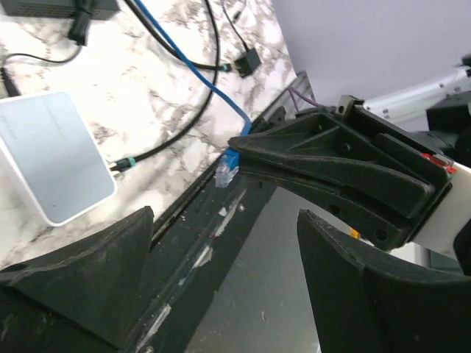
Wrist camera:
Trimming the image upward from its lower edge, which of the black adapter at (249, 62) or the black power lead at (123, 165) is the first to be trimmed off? the black power lead
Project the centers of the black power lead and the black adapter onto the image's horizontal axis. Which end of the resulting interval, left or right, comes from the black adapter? right
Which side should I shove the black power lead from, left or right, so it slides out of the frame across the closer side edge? right
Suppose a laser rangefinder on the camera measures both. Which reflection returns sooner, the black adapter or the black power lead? the black power lead
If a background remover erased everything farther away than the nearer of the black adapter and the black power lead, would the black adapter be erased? yes
